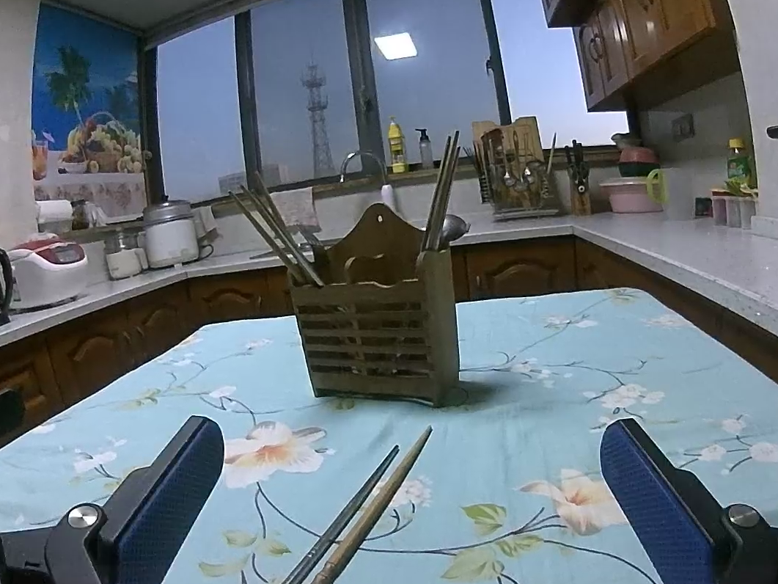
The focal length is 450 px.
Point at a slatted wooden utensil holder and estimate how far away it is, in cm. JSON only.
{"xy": [383, 340], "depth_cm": 41.1}
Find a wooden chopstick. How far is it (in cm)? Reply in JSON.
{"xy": [347, 545], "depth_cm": 22.8}
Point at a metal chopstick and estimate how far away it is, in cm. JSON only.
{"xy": [307, 560], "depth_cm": 21.7}
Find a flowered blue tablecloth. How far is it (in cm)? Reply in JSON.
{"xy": [548, 578], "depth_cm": 18.2}
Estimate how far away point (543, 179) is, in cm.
171.7
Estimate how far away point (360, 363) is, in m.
0.43
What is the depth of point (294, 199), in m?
2.05
